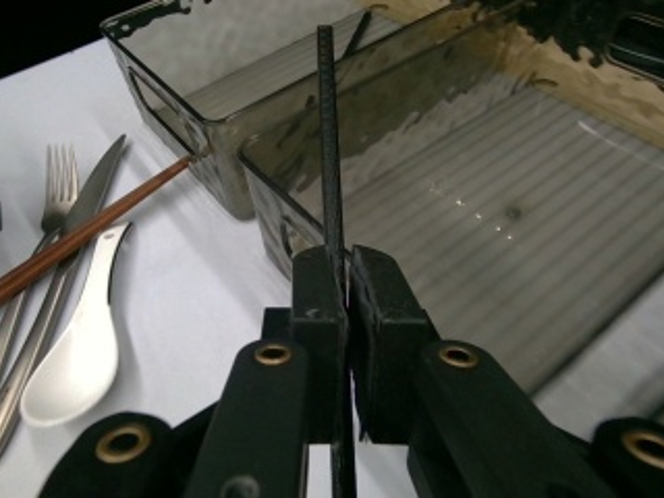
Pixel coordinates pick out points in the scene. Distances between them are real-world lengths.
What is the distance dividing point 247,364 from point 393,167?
0.252m

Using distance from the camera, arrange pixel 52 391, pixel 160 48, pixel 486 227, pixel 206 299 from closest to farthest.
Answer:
pixel 52 391
pixel 206 299
pixel 486 227
pixel 160 48

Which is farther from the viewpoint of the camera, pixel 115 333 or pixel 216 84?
pixel 216 84

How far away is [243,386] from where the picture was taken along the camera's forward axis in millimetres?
61

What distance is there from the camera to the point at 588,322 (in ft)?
0.752

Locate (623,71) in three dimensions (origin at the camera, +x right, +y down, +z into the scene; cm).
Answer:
(18.7, -11.5, 30.6)

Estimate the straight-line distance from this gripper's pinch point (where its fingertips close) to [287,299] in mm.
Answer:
134

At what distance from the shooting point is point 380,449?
0.197 meters

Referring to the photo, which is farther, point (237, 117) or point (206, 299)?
point (206, 299)

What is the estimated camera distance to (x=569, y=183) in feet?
0.940

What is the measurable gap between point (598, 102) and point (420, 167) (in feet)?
0.442

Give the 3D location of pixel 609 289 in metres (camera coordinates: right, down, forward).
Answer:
(0.140, 0.021, 0.240)

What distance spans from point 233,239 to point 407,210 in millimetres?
107

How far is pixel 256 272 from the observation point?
25.5 cm

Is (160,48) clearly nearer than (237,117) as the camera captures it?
No

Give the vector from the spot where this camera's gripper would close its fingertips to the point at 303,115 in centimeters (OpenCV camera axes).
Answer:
(-1.4, -7.3, 11.1)

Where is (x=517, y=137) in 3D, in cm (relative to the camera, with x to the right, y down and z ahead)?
(12.4, -7.5, 31.4)

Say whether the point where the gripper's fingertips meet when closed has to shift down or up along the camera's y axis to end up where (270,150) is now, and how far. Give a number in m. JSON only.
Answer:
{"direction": "up", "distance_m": 0.055}

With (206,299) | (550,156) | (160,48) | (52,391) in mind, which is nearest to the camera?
(52,391)

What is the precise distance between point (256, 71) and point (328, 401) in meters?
0.357

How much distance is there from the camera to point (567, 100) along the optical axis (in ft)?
1.103

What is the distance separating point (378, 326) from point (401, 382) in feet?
0.033

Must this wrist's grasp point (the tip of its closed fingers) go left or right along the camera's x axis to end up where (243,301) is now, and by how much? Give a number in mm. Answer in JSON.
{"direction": "left", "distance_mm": 48}

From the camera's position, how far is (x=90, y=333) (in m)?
0.223

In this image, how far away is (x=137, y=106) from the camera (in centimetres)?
32.8

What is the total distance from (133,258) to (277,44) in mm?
236

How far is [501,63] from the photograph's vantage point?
30.6cm
